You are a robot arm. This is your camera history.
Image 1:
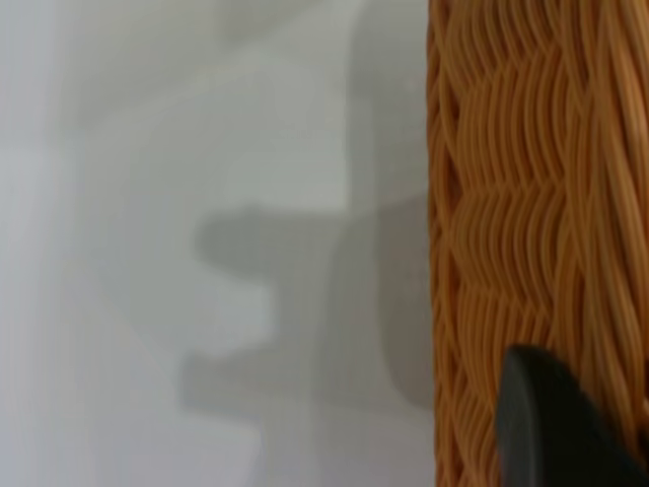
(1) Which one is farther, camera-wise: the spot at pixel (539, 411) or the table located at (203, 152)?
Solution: table located at (203, 152)
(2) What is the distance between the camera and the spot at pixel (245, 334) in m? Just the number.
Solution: 0.303
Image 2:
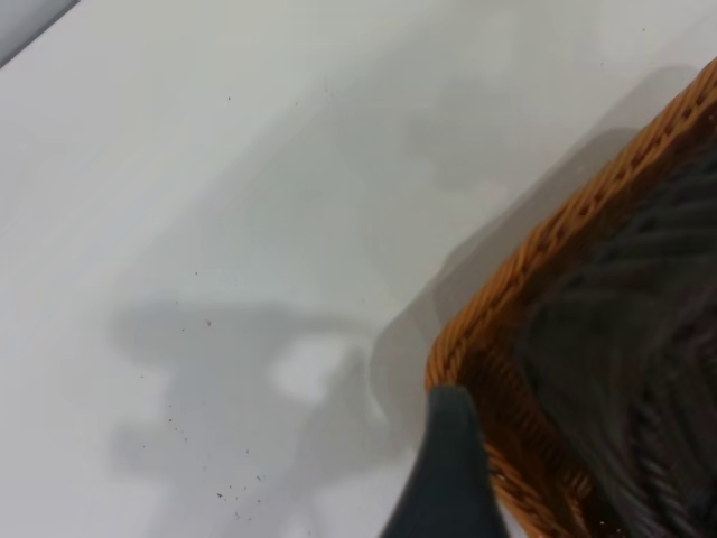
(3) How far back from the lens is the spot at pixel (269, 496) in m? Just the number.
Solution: 0.384
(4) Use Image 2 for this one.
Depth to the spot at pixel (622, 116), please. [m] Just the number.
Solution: 0.438
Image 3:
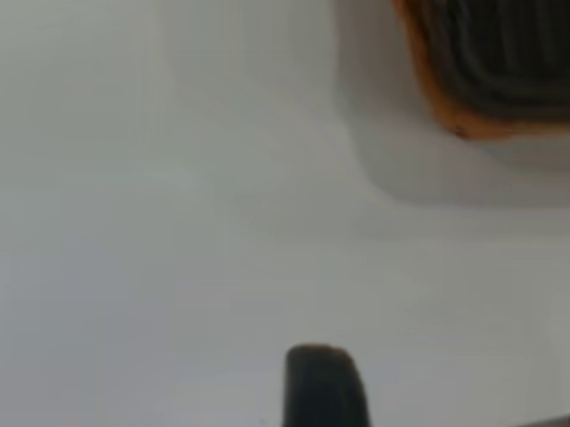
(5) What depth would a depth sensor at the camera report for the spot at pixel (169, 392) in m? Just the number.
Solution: 0.550
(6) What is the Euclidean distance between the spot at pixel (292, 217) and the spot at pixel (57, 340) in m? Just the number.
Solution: 0.143
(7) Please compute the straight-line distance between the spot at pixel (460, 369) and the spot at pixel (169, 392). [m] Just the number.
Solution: 0.151
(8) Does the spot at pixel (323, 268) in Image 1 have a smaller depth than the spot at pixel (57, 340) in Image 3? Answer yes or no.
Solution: Yes.
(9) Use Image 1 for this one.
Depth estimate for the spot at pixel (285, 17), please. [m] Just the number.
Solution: 0.298
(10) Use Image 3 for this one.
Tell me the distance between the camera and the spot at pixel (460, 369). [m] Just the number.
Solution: 0.575
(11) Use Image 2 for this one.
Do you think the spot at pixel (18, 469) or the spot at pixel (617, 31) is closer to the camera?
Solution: spot at pixel (18, 469)
